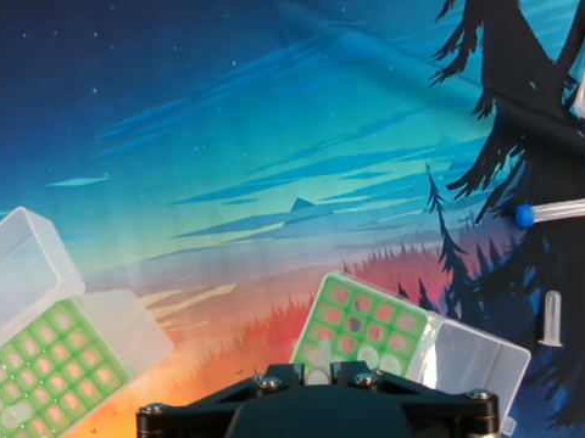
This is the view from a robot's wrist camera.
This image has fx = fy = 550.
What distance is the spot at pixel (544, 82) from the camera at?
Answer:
54.0 centimetres from the camera.
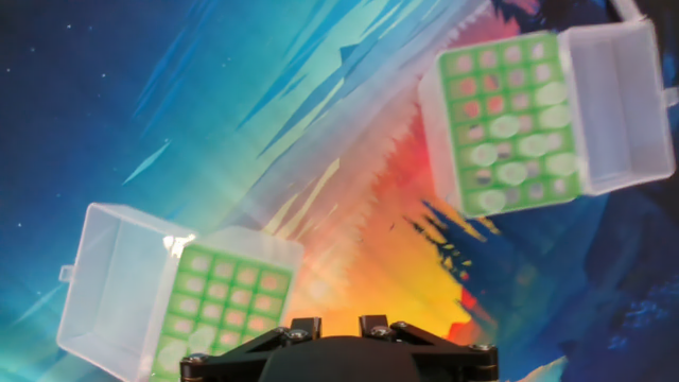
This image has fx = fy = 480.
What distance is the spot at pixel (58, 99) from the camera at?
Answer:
48.6 centimetres from the camera.
